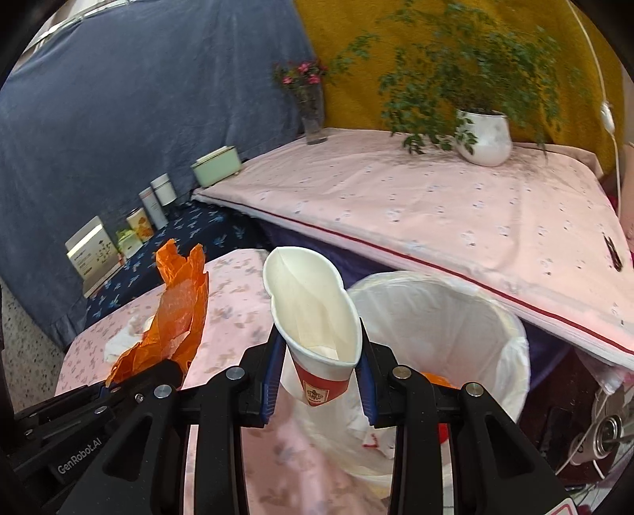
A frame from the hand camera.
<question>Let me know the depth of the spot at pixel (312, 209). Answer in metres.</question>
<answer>Close to 0.453 metres.</answer>
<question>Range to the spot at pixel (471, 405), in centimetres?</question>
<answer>It's roughly 5.7 centimetres from the lens.</answer>
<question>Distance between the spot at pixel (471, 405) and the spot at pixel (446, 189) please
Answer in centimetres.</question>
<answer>46.1 centimetres or so.</answer>
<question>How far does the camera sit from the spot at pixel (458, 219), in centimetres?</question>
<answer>33.8 centimetres, roughly.</answer>
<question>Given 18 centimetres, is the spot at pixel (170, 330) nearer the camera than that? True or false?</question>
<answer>true</answer>
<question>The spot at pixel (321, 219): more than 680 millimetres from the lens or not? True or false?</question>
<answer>false</answer>
